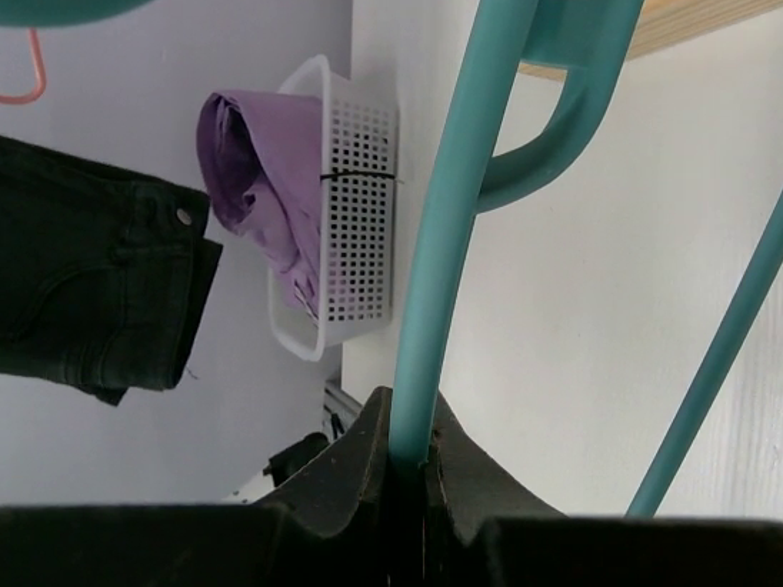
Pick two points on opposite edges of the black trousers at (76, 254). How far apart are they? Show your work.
Physical size ≈ 17.4 cm
Edges: (46, 379), (99, 164)
Apparent size = √((99 − 46)² + (379 − 164)²) = 221 px
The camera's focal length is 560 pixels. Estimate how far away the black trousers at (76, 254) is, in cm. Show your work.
Distance = focal length × physical size ÷ apparent size = 560 × 17.4 ÷ 221 = 44.1 cm
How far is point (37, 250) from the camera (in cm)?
41.6
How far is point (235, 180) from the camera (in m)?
0.625
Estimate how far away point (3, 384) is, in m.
0.746
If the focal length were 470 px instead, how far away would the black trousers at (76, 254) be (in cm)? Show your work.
Distance = focal length × physical size ÷ apparent size = 470 × 17.4 ÷ 221 = 37.0 cm
